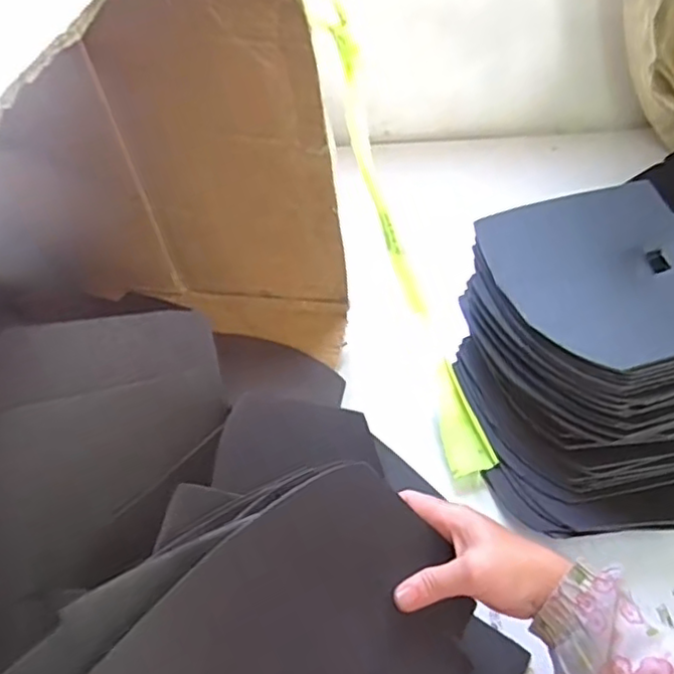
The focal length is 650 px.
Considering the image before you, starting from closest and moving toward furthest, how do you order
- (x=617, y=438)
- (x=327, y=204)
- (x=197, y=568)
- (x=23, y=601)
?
(x=197, y=568) → (x=23, y=601) → (x=617, y=438) → (x=327, y=204)

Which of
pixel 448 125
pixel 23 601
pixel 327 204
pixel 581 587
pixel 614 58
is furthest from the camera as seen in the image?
pixel 448 125

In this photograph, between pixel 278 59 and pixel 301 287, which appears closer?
pixel 278 59

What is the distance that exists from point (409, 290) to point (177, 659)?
1.439 feet

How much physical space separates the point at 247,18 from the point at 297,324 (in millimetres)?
290

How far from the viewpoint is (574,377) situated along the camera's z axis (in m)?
0.52

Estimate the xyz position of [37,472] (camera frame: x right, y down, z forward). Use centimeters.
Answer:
(-19.4, 9.3, 45.2)

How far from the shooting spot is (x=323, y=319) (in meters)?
0.74

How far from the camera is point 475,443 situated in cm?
62.9

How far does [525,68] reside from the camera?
949 millimetres

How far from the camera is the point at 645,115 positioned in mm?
927

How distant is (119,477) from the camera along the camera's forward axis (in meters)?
0.47

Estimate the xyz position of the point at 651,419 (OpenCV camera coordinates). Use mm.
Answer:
(257, 67, 500)

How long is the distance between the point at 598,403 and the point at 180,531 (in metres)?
0.33

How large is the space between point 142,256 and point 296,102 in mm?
273

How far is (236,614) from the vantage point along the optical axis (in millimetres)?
356

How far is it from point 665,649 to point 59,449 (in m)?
0.41

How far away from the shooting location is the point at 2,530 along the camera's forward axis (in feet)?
1.46

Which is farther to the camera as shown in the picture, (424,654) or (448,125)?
(448,125)

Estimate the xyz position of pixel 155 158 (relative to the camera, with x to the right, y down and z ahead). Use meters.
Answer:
(-0.166, -0.160, 0.700)

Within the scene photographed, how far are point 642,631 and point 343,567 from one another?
195 mm

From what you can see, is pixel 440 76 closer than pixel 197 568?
No

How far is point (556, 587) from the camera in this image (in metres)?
0.39
